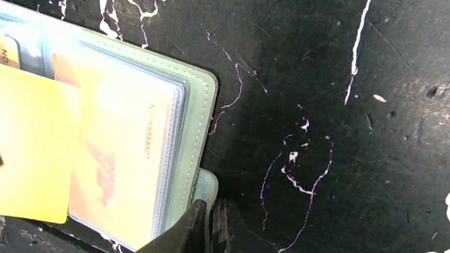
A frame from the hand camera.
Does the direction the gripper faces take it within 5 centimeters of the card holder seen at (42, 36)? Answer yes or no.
no

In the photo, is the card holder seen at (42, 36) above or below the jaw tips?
above

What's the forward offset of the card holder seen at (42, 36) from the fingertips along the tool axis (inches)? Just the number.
1.7

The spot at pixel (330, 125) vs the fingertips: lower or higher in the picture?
higher

